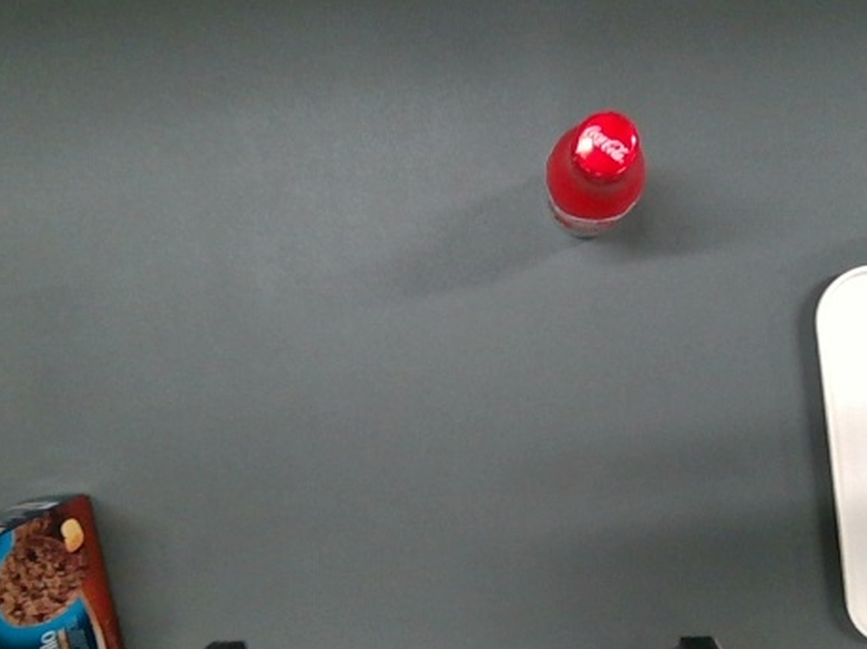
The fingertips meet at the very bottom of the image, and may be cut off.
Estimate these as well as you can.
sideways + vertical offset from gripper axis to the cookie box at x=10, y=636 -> left 301 mm, down 141 mm
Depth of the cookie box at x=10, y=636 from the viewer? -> about 459 mm
